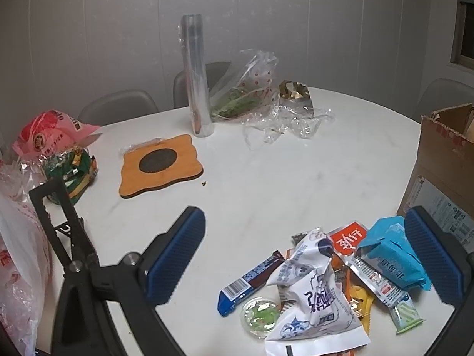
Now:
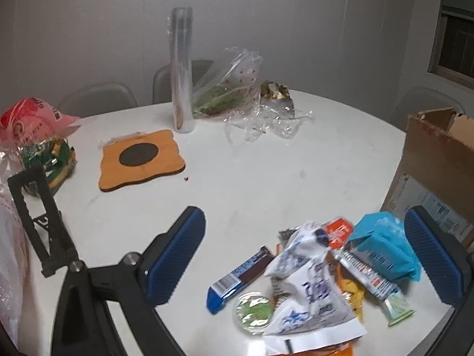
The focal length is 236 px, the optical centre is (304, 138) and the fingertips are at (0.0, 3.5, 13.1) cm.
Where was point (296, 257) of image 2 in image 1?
[299, 267]
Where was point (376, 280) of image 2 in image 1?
[386, 288]
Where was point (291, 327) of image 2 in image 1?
[291, 334]
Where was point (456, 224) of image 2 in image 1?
[472, 231]
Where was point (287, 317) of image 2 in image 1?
[289, 325]
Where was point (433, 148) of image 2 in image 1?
[447, 151]
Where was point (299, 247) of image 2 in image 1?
[302, 257]
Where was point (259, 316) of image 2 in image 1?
[265, 321]
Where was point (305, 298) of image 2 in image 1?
[307, 307]
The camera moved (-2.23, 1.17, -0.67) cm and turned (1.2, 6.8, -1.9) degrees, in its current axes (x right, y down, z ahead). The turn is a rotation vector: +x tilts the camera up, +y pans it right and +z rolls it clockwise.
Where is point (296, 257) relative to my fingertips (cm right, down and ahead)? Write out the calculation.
Same point in image 1: (299, 267)
Lens distortion: large, but it mostly cancels out here
Without the rotation = (299, 267) rotated by (-1.2, -6.8, 1.9) degrees = (266, 274)
Shift in x = 266 − 296 = -30 px
Pixels from centre = 266 − 304 = -38 px
Depth = (focal length × move right − pixels from centre × move ahead) ÷ shift = (236 × (-2.23) − (-38) × (-0.67)) ÷ (-30) = (-526.28 − 25.46) ÷ (-30) = -551.74 ÷ (-30) = 18.4 cm
Right of the camera ≈ -0.7 cm
Down from the camera ≈ 10.2 cm
Offset = (right, down, depth) − fingertips = (-0.7, 10.2, 18.4) − (0.0, 3.5, 13.1) = (-0.7, 6.7, 5.3) cm
Between the fingers? no
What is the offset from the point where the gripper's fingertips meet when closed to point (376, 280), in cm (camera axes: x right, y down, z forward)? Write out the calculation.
Same point in image 1: (386, 288)
Lens distortion: too large to triangulate
Depth ≈ 22.7 cm
Right of the camera ≈ 8.2 cm
Down from the camera ≈ 16.3 cm
Offset = (right, down, depth) − fingertips = (8.2, 16.3, 22.7) − (0.0, 3.5, 13.1) = (8.2, 12.8, 9.6) cm
Between the fingers? no
